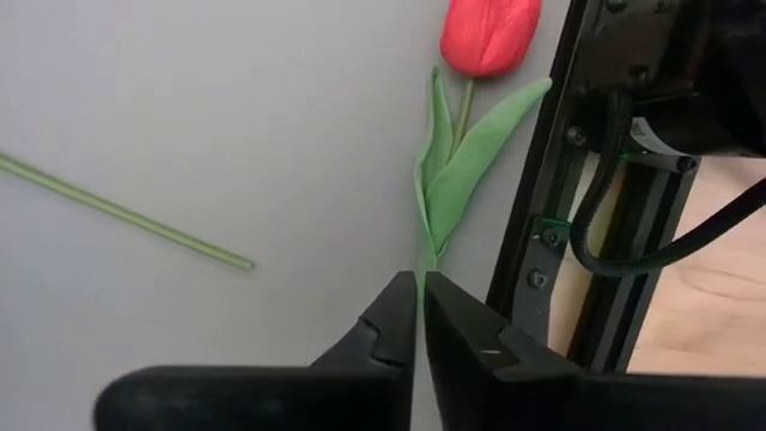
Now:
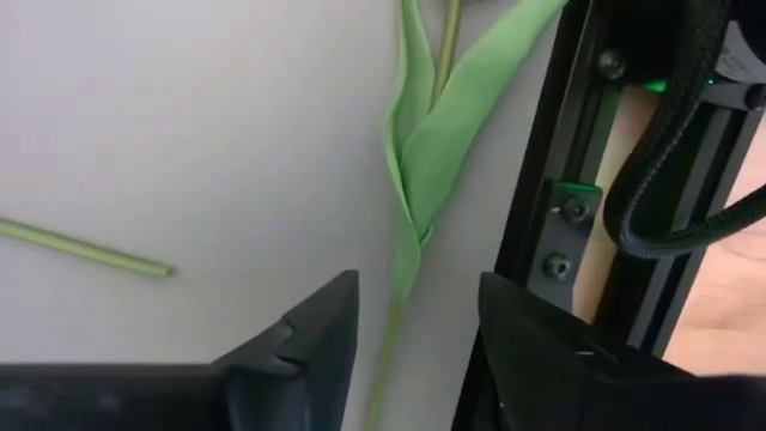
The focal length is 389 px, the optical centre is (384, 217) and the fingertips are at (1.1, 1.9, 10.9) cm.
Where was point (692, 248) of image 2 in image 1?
[647, 270]
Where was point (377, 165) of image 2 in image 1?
[409, 194]
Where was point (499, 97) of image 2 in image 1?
[497, 154]
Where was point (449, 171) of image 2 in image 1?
[459, 205]
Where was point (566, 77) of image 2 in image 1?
[546, 142]
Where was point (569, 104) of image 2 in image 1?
[547, 162]
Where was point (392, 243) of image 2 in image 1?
[416, 255]
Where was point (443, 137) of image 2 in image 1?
[456, 180]
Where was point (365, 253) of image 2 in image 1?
[397, 261]
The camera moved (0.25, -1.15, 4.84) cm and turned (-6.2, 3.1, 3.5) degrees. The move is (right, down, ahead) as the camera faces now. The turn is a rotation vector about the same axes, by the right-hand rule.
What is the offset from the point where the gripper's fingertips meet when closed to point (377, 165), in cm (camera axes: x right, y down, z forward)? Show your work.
In image 1: (409, 194)
Lens distortion: small, but there's too little parallax to triangulate reliably
Depth by eye ≈ 12.7 cm
Right of the camera = (x - centre x) * depth / focal length = (377 - 384) * 12.7 / 389 = -0.2 cm
Down from the camera = (y - centre y) * depth / focal length = (165 - 217) * 12.7 / 389 = -1.7 cm
Offset = (right, down, depth) - fingertips = (-0.2, -1.7, 12.7) - (1.1, 1.9, 10.9) = (-1.3, -3.6, 1.8) cm
Between the fingers? no
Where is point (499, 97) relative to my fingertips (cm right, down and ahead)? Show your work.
In image 1: (497, 154)
Lens distortion: small
With the camera's turn undone = (497, 154) rotated by (6.2, -3.1, -3.5) degrees = (472, 105)
Disparity in x = 472 - 499 = -27 px
Pixels from centre = 472 - 384 = 88 px
Depth = (focal length * move right - pixels from centre * move ahead) / disparity = (389 * 0.25 - 88 * 4.84) / (-27) = (97.25 - 425.92) / (-27) = -328.67 / (-27) = 12.2 cm
Right of the camera = (x - centre x) * depth / focal length = (499 - 384) * 12.2 / 389 = 3.6 cm
Down from the camera = (y - centre y) * depth / focal length = (97 - 217) * 12.2 / 389 = -3.8 cm
Offset = (right, down, depth) - fingertips = (3.6, -3.8, 12.2) - (1.1, 1.9, 10.9) = (2.5, -5.7, 1.3) cm
Between the fingers? no
